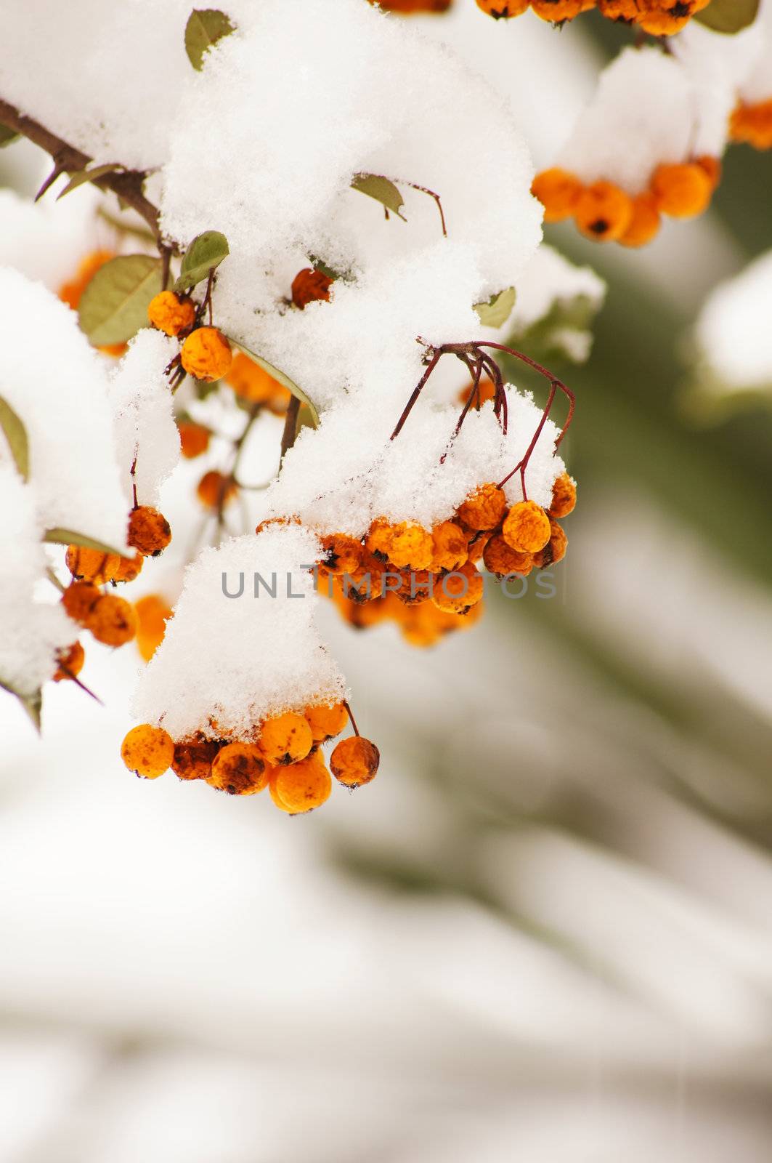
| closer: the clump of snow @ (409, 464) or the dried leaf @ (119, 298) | clump of snow |
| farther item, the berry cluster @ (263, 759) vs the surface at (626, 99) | surface at (626, 99) |
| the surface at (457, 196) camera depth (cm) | 21.7 |
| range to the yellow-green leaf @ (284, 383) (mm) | 190 |
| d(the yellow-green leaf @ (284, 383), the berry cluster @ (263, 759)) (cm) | 5.3 |
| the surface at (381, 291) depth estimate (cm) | 20.2 |
